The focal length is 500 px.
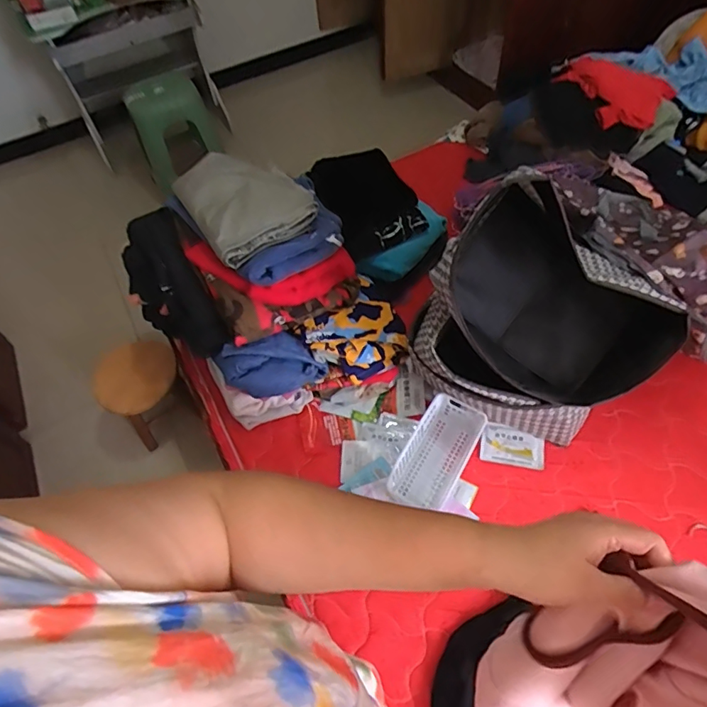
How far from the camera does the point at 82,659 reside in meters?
0.21

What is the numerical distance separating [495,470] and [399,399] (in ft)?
0.90

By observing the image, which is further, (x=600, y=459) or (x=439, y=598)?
(x=600, y=459)

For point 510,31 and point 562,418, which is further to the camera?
point 510,31

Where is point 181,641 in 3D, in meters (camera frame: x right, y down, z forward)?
(-0.091, 0.153, 0.264)

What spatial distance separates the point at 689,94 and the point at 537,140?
463 millimetres

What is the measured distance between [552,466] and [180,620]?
973 mm

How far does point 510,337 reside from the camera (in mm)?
1071

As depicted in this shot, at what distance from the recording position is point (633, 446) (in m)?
1.09

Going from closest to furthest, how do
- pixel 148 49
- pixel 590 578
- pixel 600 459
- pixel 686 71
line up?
pixel 590 578 < pixel 600 459 < pixel 686 71 < pixel 148 49

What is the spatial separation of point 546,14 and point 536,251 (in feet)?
3.31

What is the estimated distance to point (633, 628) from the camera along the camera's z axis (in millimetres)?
363

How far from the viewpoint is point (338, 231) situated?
3.687 feet

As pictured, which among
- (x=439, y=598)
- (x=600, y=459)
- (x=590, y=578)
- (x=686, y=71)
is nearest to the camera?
(x=590, y=578)

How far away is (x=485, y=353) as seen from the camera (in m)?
0.94

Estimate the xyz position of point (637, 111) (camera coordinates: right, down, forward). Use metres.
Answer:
(0.778, -0.664, 1.360)

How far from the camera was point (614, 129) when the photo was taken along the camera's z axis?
1381mm

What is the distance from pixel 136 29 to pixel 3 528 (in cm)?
219.7

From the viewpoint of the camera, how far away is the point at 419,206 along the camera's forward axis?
1289 mm

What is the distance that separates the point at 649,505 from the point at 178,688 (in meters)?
1.05

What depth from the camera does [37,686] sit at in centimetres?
19.9

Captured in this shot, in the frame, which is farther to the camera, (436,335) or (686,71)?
(686,71)

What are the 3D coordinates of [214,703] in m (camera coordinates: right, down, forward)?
(-0.068, 0.171, 0.243)
